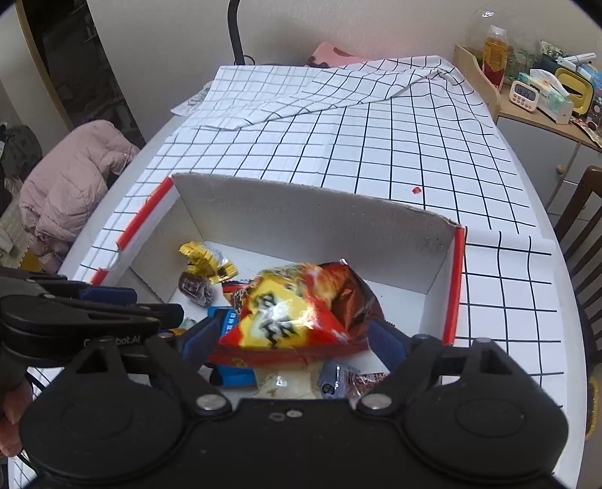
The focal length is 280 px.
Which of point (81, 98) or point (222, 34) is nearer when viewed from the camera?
point (222, 34)

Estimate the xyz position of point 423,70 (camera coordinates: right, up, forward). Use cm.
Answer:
(30.1, 43.9, 50.3)

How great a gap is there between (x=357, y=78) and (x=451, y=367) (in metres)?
0.680

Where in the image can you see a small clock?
(525, 94)

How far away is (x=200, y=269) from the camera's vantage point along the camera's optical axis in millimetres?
299

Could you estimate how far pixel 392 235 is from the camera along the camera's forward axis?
0.224m

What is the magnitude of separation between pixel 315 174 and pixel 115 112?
3.332 metres

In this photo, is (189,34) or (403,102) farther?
(189,34)

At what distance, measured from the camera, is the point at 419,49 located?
0.621 metres

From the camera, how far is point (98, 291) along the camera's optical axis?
0.177 metres

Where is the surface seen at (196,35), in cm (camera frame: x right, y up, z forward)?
(-33.7, 74.8, 68.3)

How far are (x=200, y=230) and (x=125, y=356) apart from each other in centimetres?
27.1

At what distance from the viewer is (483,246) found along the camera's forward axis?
286 mm

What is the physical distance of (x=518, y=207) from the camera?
0.315 m

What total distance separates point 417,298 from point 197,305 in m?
0.237

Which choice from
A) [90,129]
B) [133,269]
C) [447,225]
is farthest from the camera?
[90,129]

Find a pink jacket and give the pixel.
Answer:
(67, 188)

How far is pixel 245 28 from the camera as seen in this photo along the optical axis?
0.667 m

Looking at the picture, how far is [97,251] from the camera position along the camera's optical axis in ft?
1.243

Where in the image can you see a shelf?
(526, 113)
